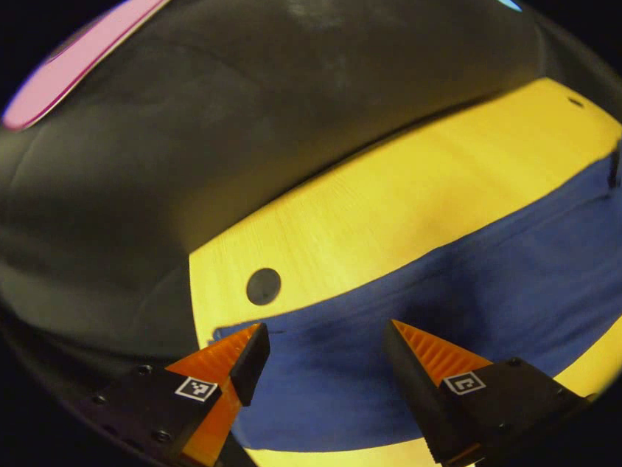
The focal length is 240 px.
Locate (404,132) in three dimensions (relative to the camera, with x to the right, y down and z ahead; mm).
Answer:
(154, -192, 339)

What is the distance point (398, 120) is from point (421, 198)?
0.158 meters

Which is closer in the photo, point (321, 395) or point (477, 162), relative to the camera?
point (321, 395)

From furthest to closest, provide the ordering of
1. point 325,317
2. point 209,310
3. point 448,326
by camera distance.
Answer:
point 209,310 > point 325,317 > point 448,326

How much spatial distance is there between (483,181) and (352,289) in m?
0.234

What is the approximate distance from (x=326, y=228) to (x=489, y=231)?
20.6 cm

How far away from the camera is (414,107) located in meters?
0.297

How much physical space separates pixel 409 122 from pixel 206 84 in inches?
12.02

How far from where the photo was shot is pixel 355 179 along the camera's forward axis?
1.088 ft

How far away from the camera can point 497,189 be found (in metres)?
0.228

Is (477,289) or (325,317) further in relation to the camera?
(325,317)

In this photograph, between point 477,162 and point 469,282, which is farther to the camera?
point 477,162

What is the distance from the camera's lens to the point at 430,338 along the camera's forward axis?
11.0cm

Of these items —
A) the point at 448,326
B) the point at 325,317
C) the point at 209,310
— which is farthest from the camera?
the point at 209,310

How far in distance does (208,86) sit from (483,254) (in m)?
0.357

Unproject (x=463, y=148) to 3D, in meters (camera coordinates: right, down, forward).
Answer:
(0.227, -0.145, 0.277)

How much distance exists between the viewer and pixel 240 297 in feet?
1.035

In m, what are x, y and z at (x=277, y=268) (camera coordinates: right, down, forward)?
(-0.046, 0.054, 0.313)

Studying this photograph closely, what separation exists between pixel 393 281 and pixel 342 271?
0.063 metres

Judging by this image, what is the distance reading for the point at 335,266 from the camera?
0.278 meters

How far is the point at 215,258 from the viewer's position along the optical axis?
0.378 metres

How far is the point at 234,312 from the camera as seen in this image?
30.6 cm

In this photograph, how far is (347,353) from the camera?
8.40 inches
